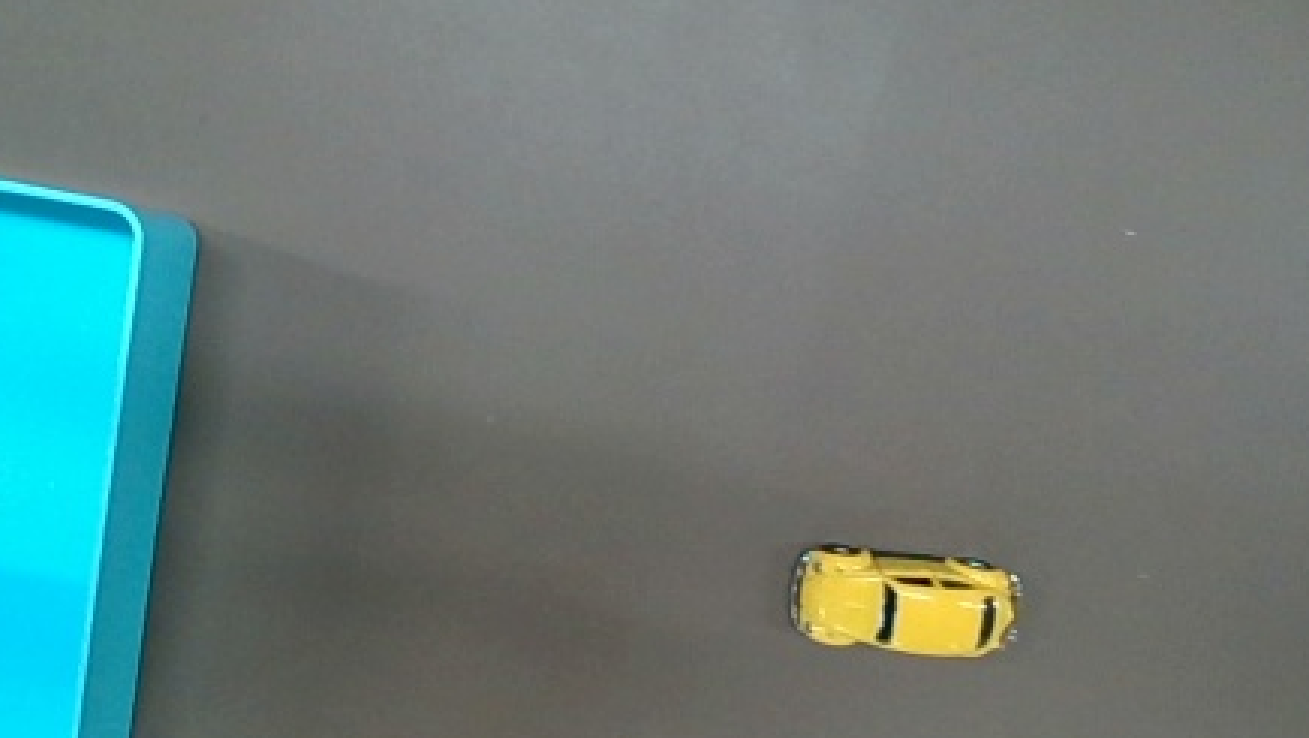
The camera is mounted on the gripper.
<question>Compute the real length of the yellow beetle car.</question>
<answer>4.2 inches.</answer>
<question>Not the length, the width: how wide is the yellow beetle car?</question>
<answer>1.8 inches.</answer>
